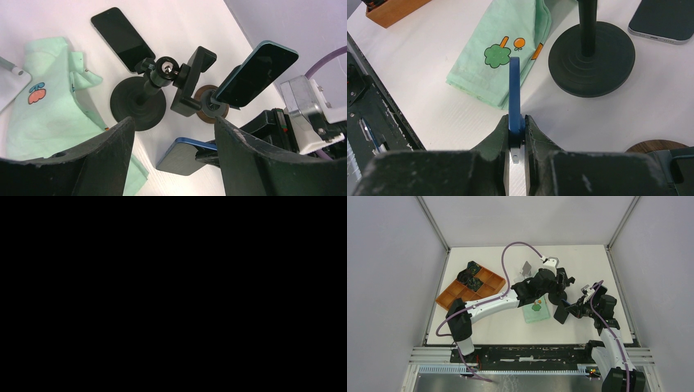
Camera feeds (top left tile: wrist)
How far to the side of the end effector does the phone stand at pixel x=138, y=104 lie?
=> 7.0 centimetres to the left, approximately.
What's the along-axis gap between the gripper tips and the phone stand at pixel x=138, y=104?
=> About 13.0 centimetres, forward only.
